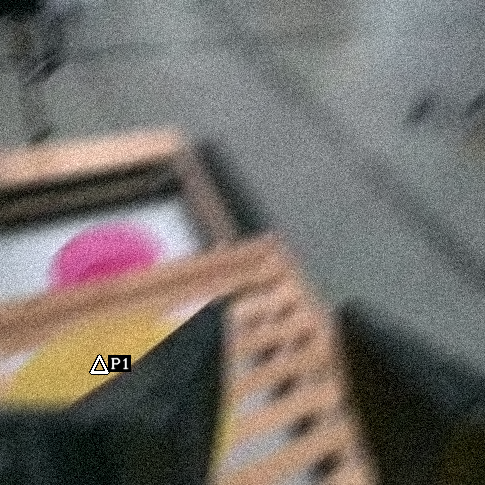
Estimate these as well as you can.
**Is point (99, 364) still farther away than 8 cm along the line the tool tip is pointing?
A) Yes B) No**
A)

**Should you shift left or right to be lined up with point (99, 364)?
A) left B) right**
A)

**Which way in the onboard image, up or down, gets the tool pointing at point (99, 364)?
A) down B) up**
A)

